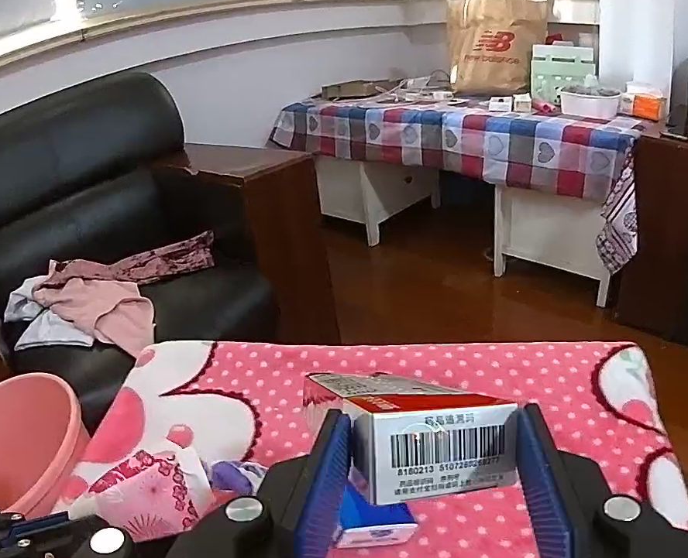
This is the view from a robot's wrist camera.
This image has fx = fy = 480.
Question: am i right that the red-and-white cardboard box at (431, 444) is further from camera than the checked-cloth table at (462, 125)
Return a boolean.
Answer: false

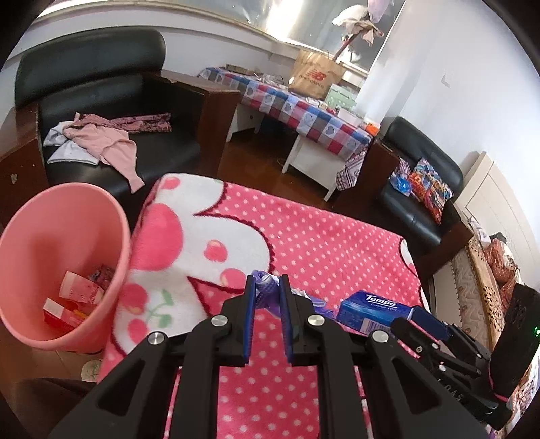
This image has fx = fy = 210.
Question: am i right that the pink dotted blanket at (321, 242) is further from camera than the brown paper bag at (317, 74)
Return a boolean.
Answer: false

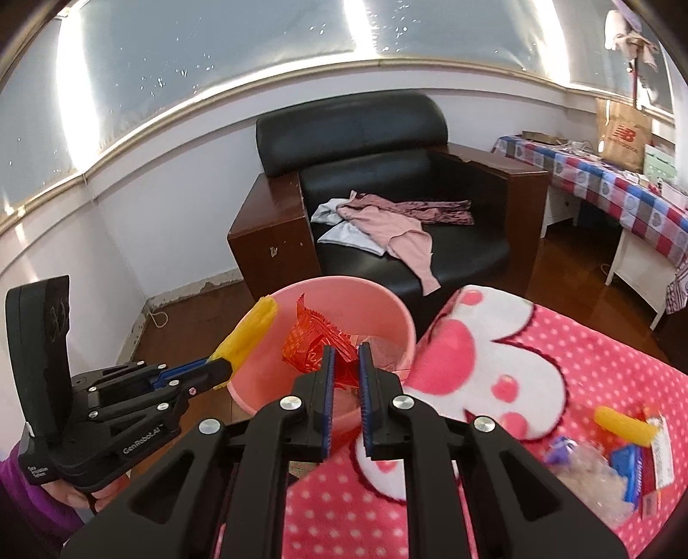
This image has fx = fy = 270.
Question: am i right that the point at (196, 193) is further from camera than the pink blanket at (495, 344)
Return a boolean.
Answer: true

